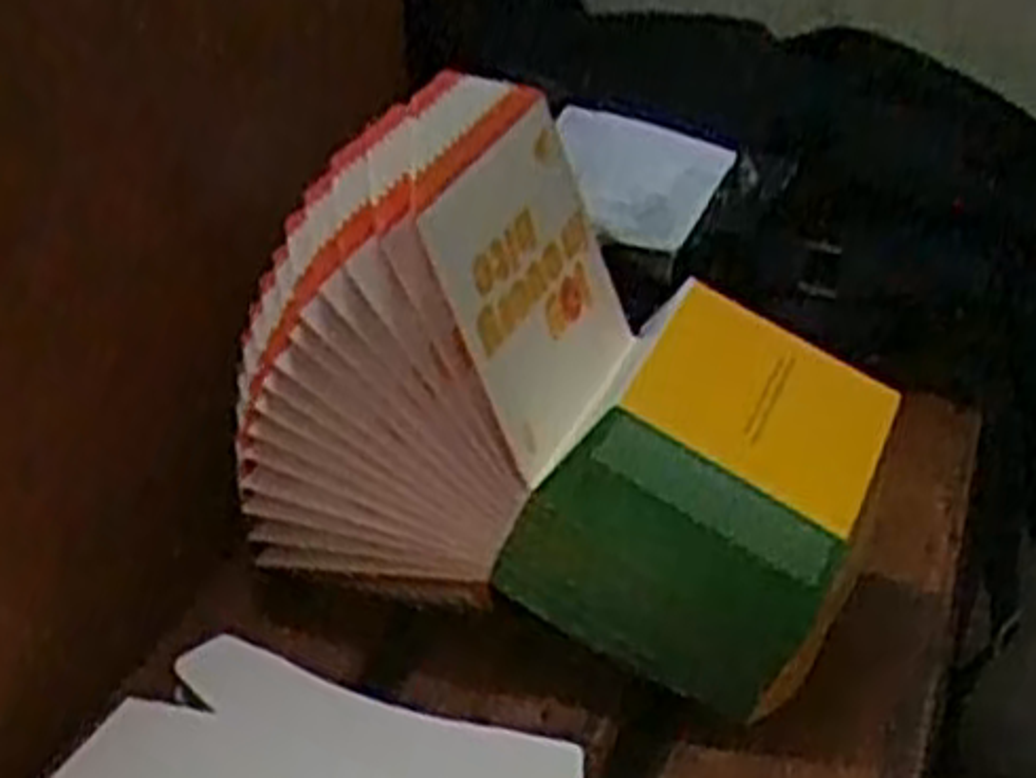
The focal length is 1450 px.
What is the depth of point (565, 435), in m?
0.482
